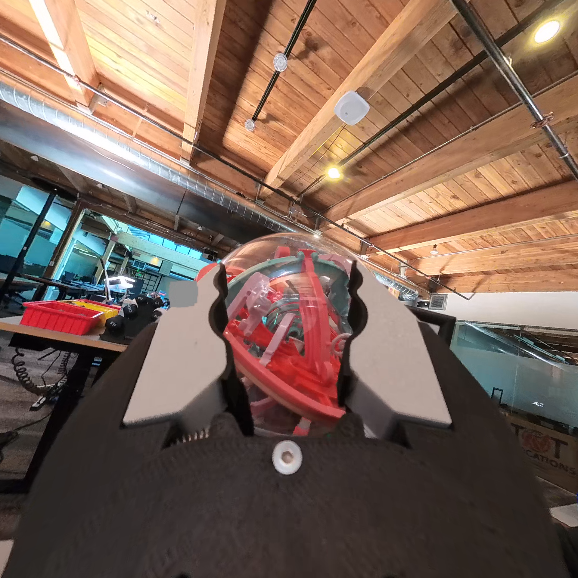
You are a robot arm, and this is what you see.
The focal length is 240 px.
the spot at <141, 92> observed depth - 121.4 inches
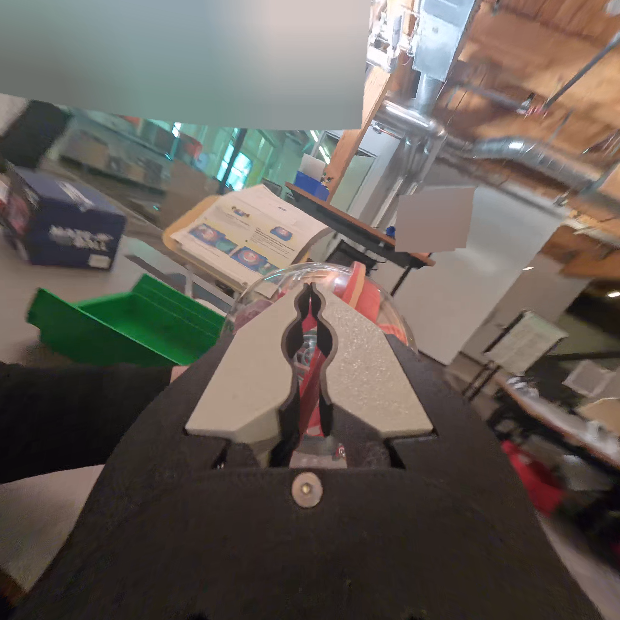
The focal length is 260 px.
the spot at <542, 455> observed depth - 126.9 inches
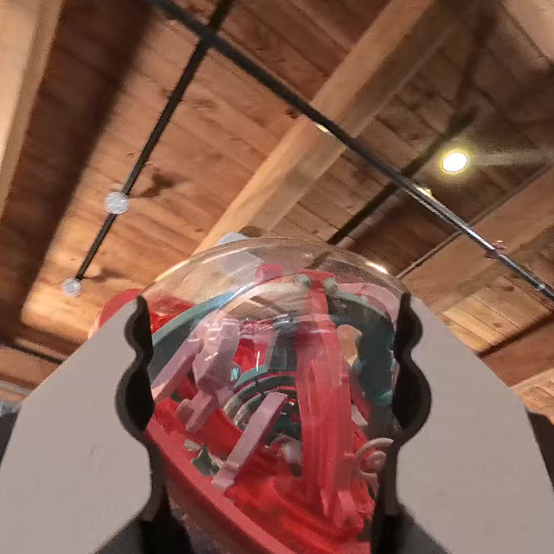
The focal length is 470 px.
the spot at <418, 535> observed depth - 2.4 inches
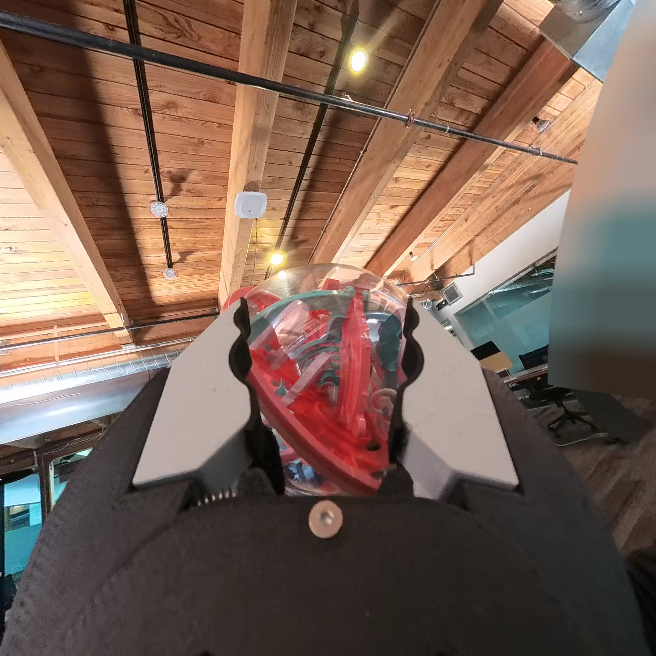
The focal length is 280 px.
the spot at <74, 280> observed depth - 109.3 inches
